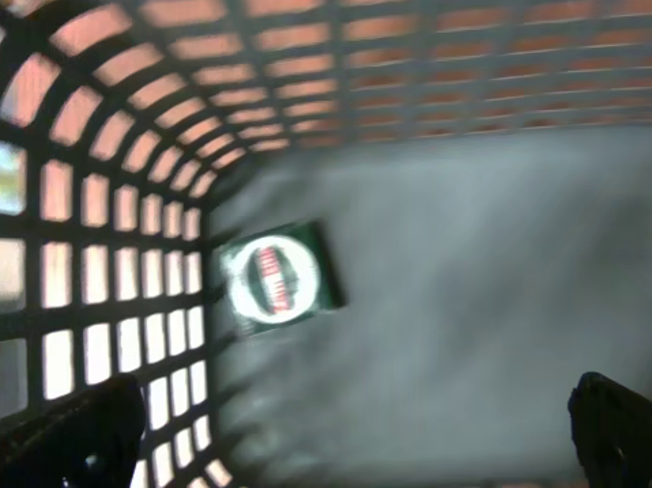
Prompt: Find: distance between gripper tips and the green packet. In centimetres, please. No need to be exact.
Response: 20 centimeters

